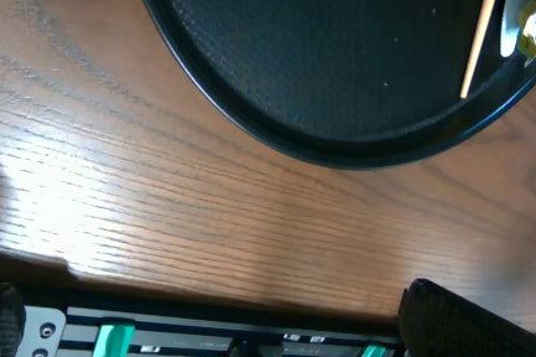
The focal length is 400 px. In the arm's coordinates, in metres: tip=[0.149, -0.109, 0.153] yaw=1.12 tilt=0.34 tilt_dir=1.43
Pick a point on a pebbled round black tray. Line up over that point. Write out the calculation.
Pebbled round black tray: at (316, 27)
Going straight down, the gripper lands at: (122, 125)
Error right in the picture ≈ 0.124 m
Error up in the picture ≈ 0.057 m
Picture right, in the arm's axes = (cos(yaw), sin(yaw)) = (cos(1.12), sin(1.12)) = (0.436, 0.900)
Picture up, in the arm's axes = (-sin(yaw), cos(yaw)) = (-0.900, 0.436)
Move = error right * picture right + error up * picture up = 0.124 * (0.436, 0.900) + 0.057 * (-0.900, 0.436) = (0.003, 0.136) m
Goal = tip + move = (0.149, -0.109) + (0.003, 0.136) = (0.152, 0.027) m
Distance to move = sqrt(0.003^2 + 0.136^2) = 0.136 m
Already lined up (within 0.02 m)? 0.136 >= 0.02, so no
